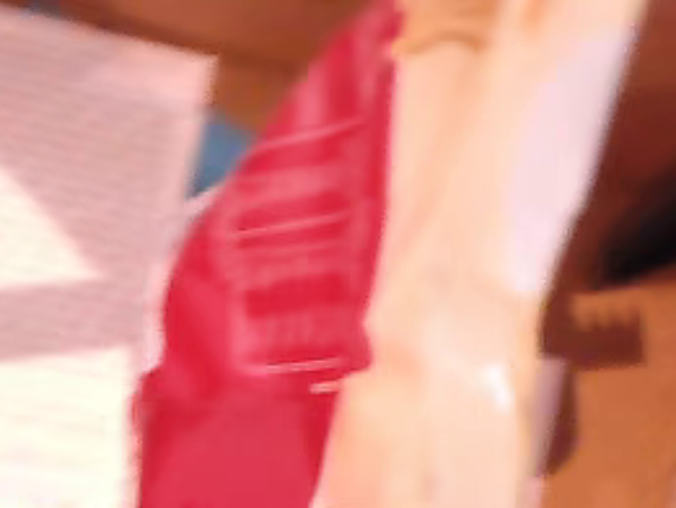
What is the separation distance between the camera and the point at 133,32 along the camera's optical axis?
9.59 inches

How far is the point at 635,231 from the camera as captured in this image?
0.375ft

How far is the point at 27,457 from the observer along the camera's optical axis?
0.678 ft

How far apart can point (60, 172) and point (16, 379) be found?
0.139 ft

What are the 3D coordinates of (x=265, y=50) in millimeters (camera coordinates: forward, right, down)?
(243, -15, -41)

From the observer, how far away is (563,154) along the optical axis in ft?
0.288

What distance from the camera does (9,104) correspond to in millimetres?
232

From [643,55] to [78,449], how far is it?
0.123 m

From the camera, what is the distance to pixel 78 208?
0.227 m

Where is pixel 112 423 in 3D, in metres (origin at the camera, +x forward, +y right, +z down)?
(0.212, -0.041, 0.031)

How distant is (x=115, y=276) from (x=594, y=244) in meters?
0.099

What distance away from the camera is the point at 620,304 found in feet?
0.793

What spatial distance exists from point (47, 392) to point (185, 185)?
5.0 centimetres

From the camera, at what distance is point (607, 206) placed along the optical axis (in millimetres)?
250

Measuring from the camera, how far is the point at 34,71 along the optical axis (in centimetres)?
23.6

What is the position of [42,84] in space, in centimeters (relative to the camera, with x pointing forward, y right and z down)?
(23.5, -5.8, -3.3)

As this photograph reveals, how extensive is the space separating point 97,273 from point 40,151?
2.7cm
